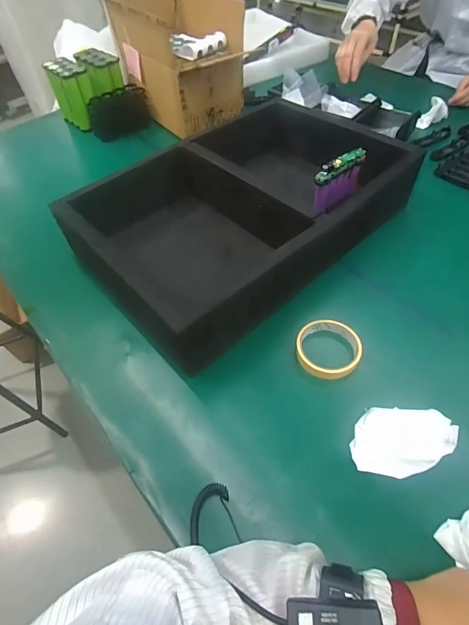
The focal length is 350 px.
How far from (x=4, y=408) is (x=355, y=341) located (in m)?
1.308

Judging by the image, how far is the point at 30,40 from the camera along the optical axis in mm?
2033

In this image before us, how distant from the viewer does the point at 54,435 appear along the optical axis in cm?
117.1

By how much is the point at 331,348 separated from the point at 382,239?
0.270 metres

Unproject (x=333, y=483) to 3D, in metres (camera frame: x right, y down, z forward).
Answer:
(0.114, 0.197, 0.413)

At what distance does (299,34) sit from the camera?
1.196 m

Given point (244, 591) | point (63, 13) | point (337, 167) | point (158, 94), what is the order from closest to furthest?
1. point (244, 591)
2. point (337, 167)
3. point (158, 94)
4. point (63, 13)

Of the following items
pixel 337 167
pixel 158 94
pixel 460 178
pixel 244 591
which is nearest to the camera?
pixel 244 591

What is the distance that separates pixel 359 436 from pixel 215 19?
3.305ft

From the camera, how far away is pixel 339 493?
40.4 cm

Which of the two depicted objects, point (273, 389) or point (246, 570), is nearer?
point (246, 570)

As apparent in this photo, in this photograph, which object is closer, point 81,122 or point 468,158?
point 468,158

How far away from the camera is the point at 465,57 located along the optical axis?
39.65 inches

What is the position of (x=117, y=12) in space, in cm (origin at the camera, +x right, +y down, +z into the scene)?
(-27.8, -71.6, 83.0)

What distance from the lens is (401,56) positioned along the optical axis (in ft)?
3.769

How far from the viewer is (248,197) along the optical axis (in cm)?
60.4

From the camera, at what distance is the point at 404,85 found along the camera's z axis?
109.2cm

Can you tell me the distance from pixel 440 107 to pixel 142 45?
2.356 feet

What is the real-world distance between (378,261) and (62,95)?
907 millimetres

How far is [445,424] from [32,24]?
107.96 inches

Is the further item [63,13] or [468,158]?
[63,13]

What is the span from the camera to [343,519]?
1.275ft

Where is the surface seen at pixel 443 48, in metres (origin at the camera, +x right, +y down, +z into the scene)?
(0.605, -0.767, 1.026)
